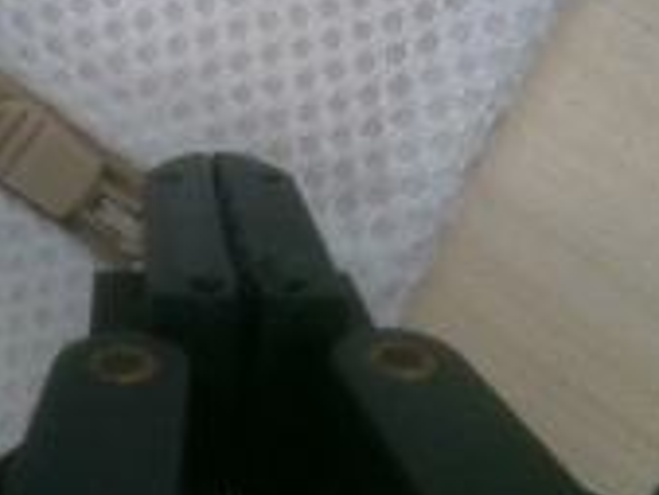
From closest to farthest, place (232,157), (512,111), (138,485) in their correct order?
(138,485) → (232,157) → (512,111)

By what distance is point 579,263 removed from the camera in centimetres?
11.6

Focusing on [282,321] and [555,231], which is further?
[555,231]

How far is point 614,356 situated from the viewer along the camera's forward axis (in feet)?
0.39

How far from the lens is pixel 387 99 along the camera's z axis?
10.9 cm

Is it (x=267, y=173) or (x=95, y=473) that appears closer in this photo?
(x=95, y=473)

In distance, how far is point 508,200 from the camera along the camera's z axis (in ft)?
0.38

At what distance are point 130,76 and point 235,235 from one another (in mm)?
45

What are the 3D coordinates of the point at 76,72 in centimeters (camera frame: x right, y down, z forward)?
(-3.3, -2.3, 10.8)

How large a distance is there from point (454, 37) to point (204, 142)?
0.110 feet

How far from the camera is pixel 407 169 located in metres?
0.11

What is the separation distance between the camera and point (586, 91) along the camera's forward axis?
11.5 centimetres

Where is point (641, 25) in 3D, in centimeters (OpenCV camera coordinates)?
(3.8, -2.8, 11.5)

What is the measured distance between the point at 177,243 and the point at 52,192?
0.04m

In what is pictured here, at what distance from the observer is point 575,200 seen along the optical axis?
0.381ft

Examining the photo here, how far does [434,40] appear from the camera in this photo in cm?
10.9

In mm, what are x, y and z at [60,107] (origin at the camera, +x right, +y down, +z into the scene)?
(-36, -19, 109)

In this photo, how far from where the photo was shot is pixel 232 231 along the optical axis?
7.5 cm

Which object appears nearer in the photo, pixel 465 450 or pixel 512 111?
pixel 465 450

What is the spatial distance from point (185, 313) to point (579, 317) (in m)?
0.07

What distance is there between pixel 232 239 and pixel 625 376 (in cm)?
6.4

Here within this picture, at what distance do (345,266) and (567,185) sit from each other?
30mm

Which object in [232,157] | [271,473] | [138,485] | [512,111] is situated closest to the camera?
[138,485]
